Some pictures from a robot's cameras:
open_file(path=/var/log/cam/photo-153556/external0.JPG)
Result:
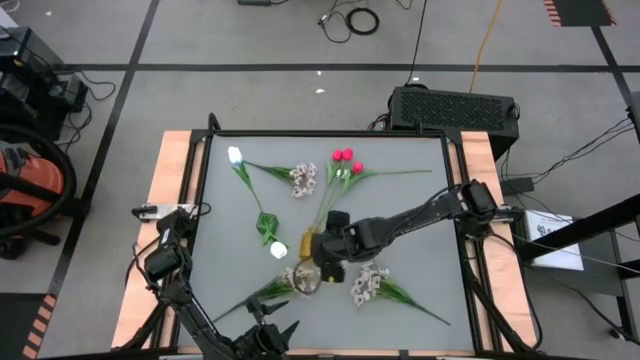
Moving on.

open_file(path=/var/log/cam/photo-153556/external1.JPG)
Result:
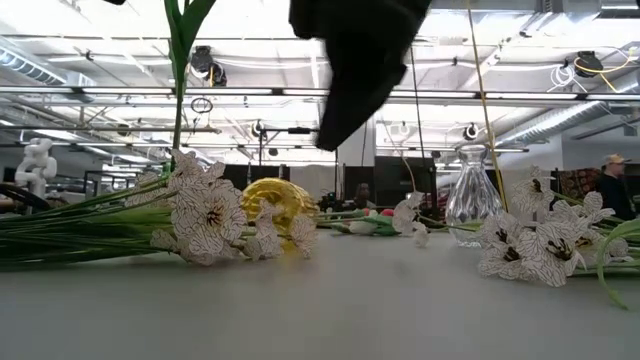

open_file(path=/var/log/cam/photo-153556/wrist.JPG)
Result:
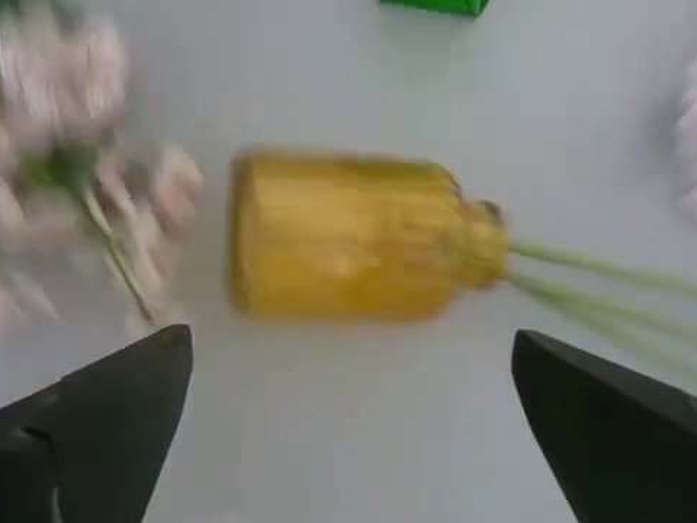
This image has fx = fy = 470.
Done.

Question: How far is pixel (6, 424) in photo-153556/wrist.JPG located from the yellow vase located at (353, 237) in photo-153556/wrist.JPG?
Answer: Approximately 106 millimetres.

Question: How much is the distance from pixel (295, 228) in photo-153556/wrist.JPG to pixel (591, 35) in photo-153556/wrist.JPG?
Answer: Approximately 200 millimetres.

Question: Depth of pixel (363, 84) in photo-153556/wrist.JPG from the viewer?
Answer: Approximately 214 millimetres.

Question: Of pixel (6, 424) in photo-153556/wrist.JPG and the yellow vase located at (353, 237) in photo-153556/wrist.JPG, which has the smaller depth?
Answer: Pixel (6, 424) in photo-153556/wrist.JPG.

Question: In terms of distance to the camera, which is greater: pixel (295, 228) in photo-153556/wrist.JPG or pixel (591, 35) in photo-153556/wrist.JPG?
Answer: Pixel (591, 35) in photo-153556/wrist.JPG.

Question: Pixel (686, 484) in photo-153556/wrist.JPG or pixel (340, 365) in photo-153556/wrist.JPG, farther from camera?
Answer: Pixel (340, 365) in photo-153556/wrist.JPG.

